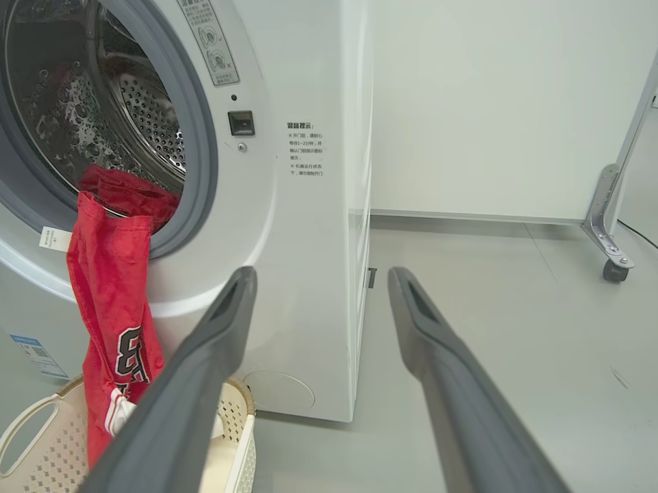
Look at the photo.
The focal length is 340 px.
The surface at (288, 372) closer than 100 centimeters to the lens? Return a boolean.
true
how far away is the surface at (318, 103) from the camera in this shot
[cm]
24.3
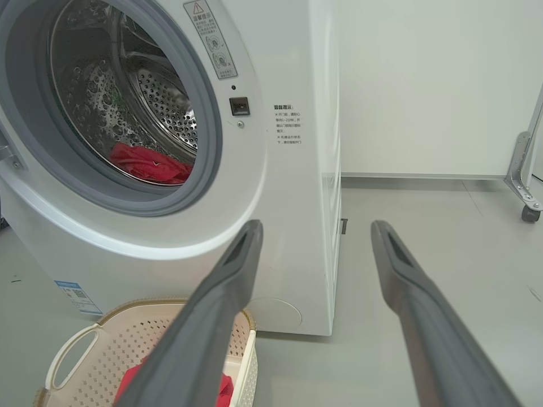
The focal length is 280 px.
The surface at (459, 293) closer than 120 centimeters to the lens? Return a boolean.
true
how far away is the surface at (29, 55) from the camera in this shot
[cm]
37.9
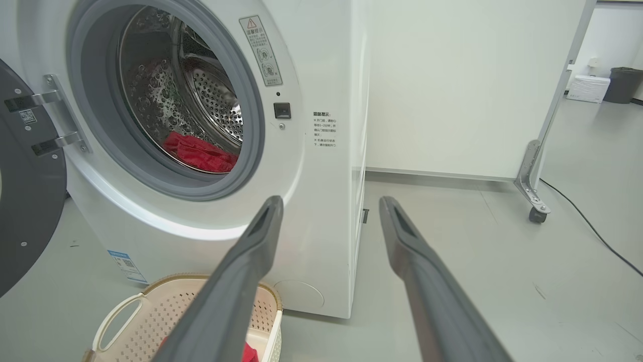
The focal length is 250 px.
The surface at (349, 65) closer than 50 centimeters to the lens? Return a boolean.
true
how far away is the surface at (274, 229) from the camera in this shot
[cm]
9.2
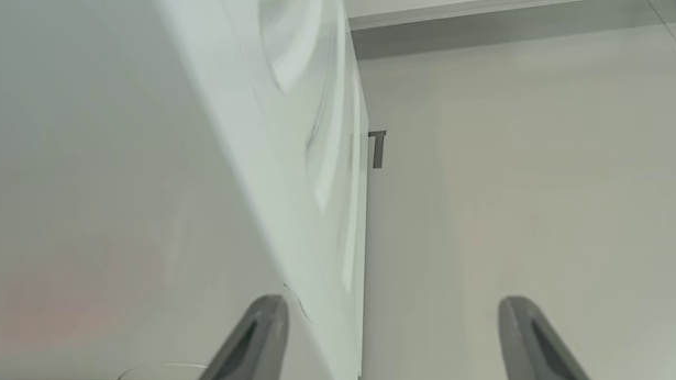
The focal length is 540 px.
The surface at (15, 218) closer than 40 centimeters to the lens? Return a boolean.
true
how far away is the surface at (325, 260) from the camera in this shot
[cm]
35.0
